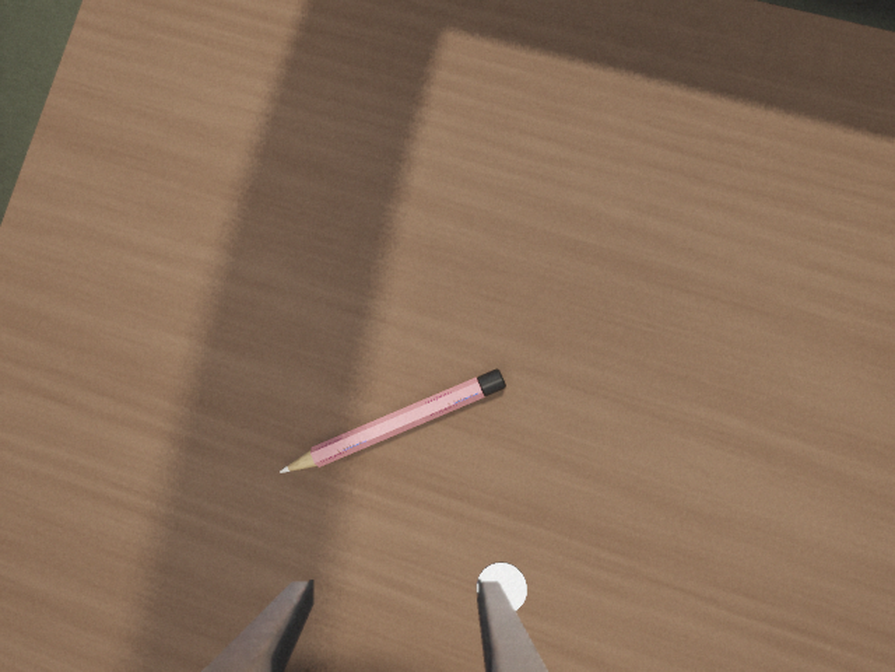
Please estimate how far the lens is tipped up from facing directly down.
7 degrees
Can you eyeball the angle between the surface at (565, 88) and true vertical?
90 degrees
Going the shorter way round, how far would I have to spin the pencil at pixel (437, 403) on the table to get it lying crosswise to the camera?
23 degrees
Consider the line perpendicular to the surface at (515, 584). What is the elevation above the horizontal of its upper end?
90 degrees
